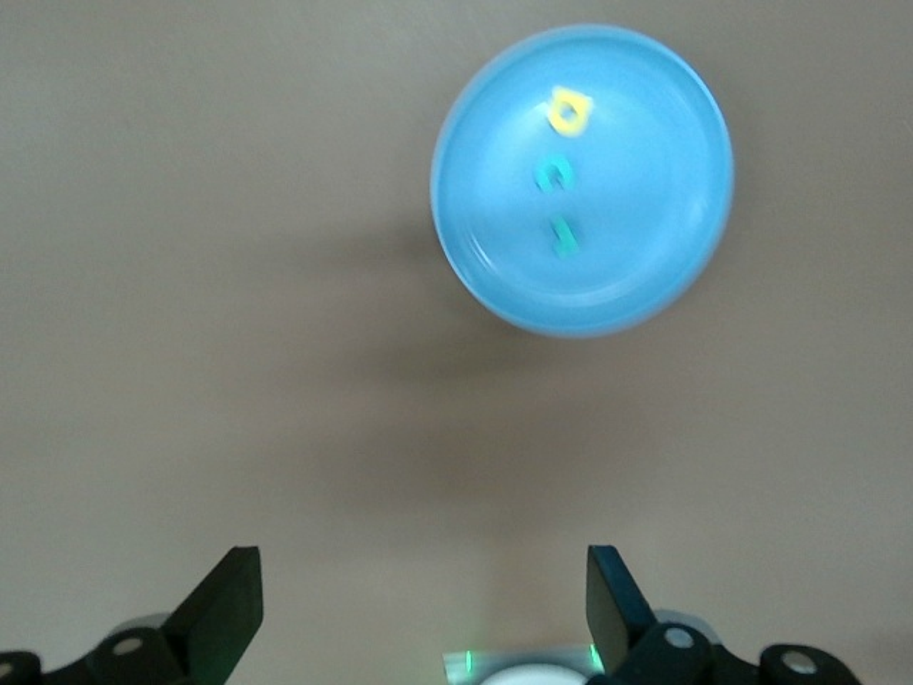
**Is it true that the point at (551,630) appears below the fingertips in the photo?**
Yes.

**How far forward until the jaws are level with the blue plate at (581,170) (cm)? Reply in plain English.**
The blue plate: 22.9 cm.

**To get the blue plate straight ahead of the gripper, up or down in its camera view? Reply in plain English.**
That's a move up.

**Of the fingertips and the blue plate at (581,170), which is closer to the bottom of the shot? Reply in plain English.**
The fingertips are nearer the bottom of the shot than the blue plate at (581,170).

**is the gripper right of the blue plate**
No.

